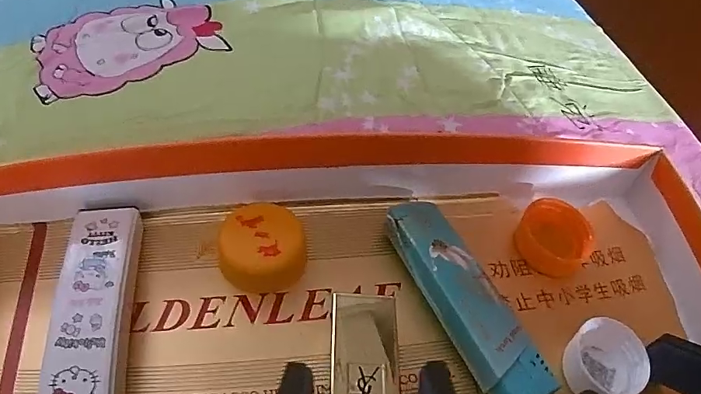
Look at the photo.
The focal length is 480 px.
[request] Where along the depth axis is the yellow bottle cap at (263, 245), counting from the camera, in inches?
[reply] About 5.8 in.
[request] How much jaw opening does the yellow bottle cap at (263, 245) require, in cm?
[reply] 2.9 cm or so.
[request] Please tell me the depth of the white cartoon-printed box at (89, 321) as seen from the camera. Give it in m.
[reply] That's 0.120 m.
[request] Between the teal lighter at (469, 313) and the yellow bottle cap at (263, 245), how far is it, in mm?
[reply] It comes to 67 mm.
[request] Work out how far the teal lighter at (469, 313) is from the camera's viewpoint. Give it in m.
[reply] About 0.141 m.
